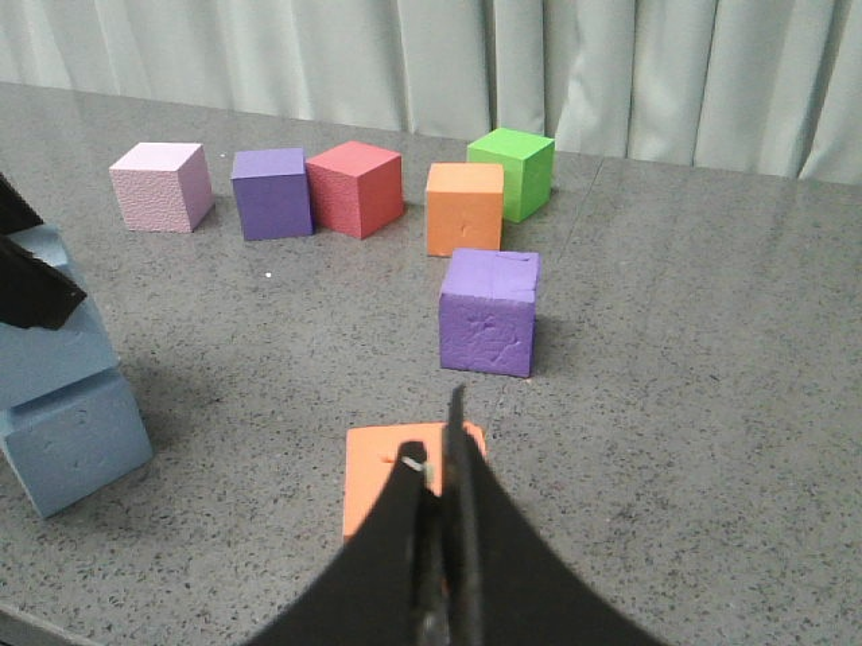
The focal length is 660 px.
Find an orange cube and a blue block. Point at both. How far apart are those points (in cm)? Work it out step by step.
Orange cube: at (465, 191), depth ≈ 52.5 cm
Blue block: at (76, 438), depth ≈ 33.8 cm
Offset across the image ≈ 26.1 cm
Depth offset = 52.5 - 33.8 = 18.7 cm
Total distance = sqrt(offset across the image^2 + depth offset^2) = sqrt(26.1^2 + 18.7^2) = 32.1 cm
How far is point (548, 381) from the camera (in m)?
0.426
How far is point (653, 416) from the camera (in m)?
0.399
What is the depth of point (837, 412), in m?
0.400
